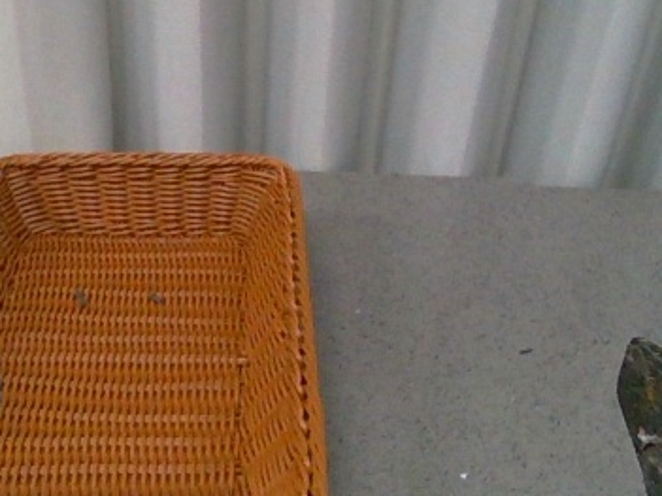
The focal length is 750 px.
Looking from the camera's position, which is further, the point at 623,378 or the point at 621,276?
the point at 621,276

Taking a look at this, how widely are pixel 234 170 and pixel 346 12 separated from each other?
0.18 metres

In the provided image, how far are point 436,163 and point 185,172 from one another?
0.884ft

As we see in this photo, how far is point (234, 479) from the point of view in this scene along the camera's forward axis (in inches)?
16.03

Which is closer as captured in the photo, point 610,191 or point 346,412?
point 346,412

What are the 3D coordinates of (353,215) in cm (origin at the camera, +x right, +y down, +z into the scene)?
(1.9, -2.9, 67.1)

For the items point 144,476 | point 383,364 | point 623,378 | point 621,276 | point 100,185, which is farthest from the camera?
point 621,276

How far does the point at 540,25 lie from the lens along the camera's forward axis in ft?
2.27

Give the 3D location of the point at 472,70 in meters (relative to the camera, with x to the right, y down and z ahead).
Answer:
(0.125, -0.159, 0.681)

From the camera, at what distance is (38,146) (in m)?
0.69

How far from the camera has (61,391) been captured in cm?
44.4

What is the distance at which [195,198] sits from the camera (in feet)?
1.94

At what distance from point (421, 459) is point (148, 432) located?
15.7 cm

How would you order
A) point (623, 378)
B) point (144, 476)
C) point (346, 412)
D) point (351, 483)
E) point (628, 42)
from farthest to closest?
point (628, 42), point (346, 412), point (351, 483), point (144, 476), point (623, 378)

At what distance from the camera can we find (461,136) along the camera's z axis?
72.0 centimetres

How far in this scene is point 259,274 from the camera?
525 mm

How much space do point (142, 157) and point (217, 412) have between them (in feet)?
0.77

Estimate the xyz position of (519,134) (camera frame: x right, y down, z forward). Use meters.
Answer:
(0.182, -0.112, 0.755)

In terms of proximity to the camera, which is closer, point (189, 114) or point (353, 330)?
point (353, 330)

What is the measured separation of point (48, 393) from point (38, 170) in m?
0.20

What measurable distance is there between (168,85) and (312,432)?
1.343 feet

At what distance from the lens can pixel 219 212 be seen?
0.60 m

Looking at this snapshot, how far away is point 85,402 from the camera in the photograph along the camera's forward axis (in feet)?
1.44
